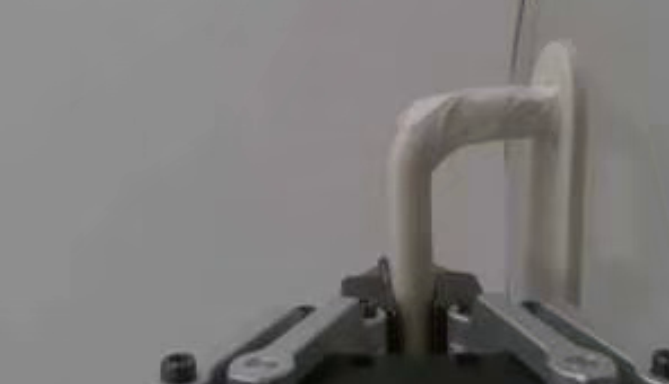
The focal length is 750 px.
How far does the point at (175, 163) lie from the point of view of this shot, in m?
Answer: Roughly 0.471 metres
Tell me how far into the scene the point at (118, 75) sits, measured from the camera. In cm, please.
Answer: Roughly 47.9 centimetres
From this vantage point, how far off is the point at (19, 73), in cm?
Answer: Roughly 49.3 centimetres
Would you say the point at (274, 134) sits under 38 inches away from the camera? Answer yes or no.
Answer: Yes
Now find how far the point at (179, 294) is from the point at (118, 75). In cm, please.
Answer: Roughly 14.4 centimetres
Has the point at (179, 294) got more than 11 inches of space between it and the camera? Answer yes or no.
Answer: Yes
